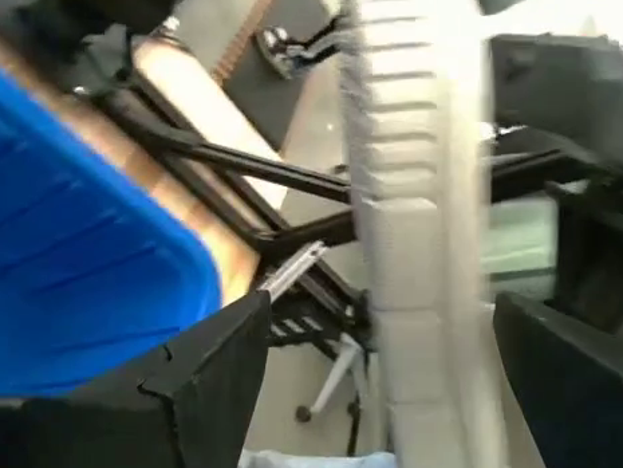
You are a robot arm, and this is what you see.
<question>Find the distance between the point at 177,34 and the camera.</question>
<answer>About 25.0 inches</answer>
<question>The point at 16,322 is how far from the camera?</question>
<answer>About 15.5 inches</answer>
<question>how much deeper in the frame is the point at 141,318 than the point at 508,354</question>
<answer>About 8.8 inches</answer>
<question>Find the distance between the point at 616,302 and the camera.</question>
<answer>About 4.8 inches</answer>
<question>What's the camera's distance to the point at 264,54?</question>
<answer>About 97.3 inches</answer>
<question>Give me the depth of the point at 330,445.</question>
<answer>About 79.2 inches</answer>
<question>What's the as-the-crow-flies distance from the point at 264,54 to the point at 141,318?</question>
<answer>About 94.7 inches</answer>
